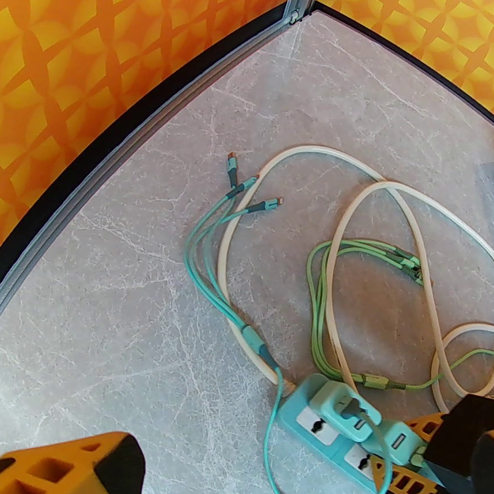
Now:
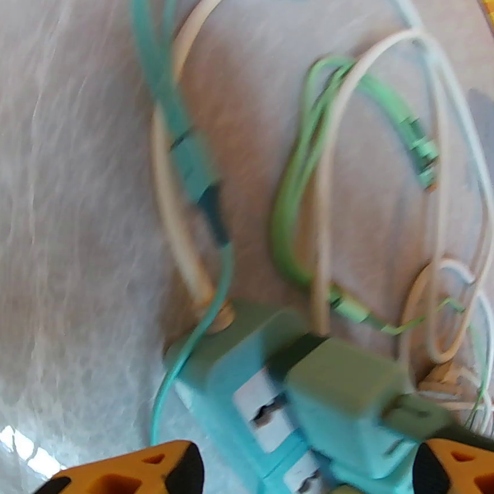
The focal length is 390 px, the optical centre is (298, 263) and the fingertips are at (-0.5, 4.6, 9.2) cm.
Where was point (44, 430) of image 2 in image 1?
[217, 472]
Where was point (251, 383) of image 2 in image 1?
[304, 412]
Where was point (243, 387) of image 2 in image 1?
[300, 414]
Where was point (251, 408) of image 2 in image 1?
[309, 424]
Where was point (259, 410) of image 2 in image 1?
[314, 424]
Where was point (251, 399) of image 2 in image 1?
[307, 419]
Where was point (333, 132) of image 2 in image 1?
[330, 293]
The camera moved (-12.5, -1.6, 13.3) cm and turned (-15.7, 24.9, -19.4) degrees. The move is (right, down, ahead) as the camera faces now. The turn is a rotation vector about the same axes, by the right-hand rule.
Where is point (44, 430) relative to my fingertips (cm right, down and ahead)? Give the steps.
In image 1: (217, 472)
Lens distortion: small
With the camera's turn undone = (217, 472) rotated by (15.7, -24.9, 19.4) degrees = (-31, 309)
Shift in y = 309 - 430 = -121 px
Pixels from centre = 309 - 263 = 46 px
Depth = (focal length * move down - pixels from centre * move ahead) / shift = (390 * (-1.6) - 46 * 13.3) / (-121) = (-624 - 611.8) / (-121) = -1235.8 / (-121) = 10.2 cm
Right of the camera: about -8.9 cm
Down from the camera: about 5.9 cm
From the fingertips = (right, down, depth) - fingertips = (-8.9, 5.9, 10.2) - (-0.5, 4.6, 9.2) = (-8.4, 1.3, 1.0) cm
Between the fingers? no
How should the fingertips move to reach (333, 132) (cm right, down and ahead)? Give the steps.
In image 1: (330, 293)
Lens distortion: small
With the camera's turn undone = (330, 293) rotated by (15.7, -24.9, 19.4) degrees = (162, 163)
Shift in x = 162 - 333 = -171 px
Pixels from centre = 162 - 298 = -136 px
Depth = (focal length * move right - pixels from centre * move ahead) / shift = (390 * (-12.5) - (-136) * 13.3) / (-171) = (-4875 - (-1808.8)) / (-171) = -3066.2 / (-171) = 17.9 cm
Right of the camera: about 1.7 cm
Down from the camera: about -6.4 cm
From the fingertips = (right, down, depth) - fingertips = (1.7, -6.4, 17.9) - (-0.5, 4.6, 9.2) = (2.2, -11.0, 8.7) cm
Between the fingers? no
